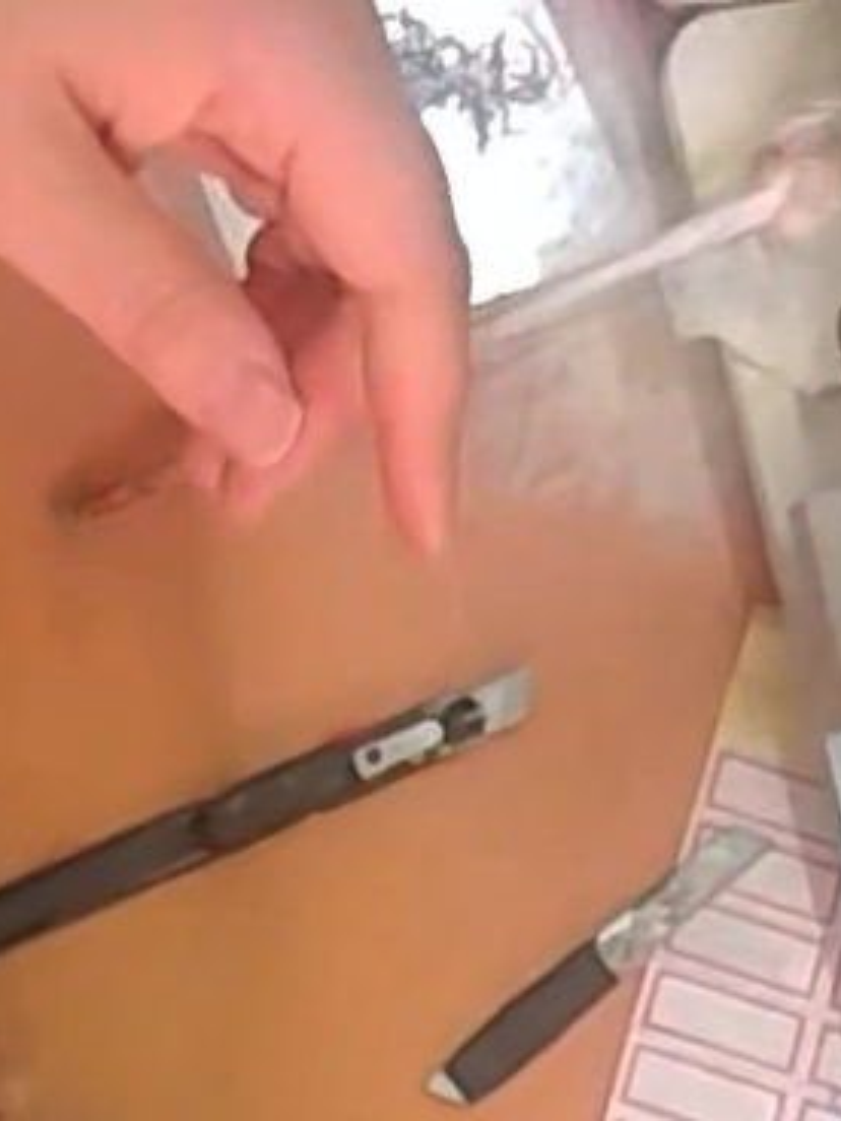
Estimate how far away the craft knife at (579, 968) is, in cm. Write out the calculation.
Edges: (441, 1099), (753, 830)
Real size across the view ~ 8.0 cm
Size in the image = sqrt((753 - 441)**2 + (1099 - 830)**2) = 412 px
Focal length ~ 1950 px
Distance from the camera = focal length * real size / size in the image = 1950 * 8.0 / 412 = 37.9 cm
